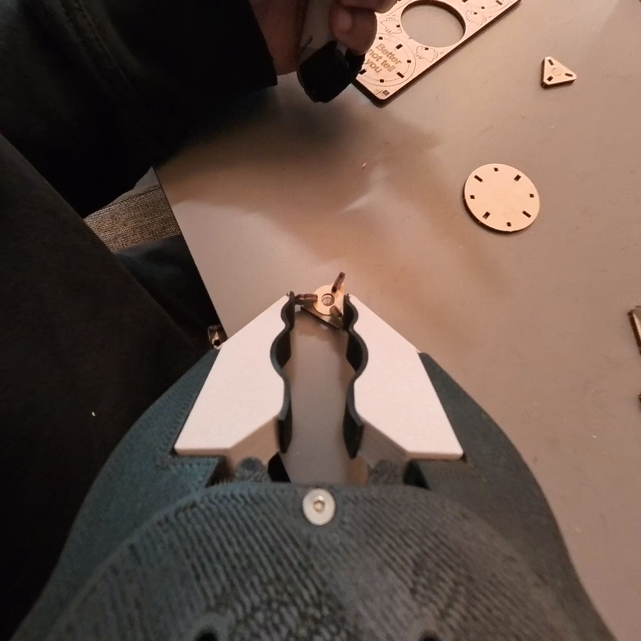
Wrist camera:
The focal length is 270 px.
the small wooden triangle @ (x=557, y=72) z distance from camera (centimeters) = 21
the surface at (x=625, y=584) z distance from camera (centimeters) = 14
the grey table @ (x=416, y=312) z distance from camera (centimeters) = 17
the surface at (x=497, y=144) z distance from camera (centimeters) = 20
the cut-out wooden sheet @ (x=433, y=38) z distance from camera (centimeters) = 22
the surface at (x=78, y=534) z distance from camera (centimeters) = 5
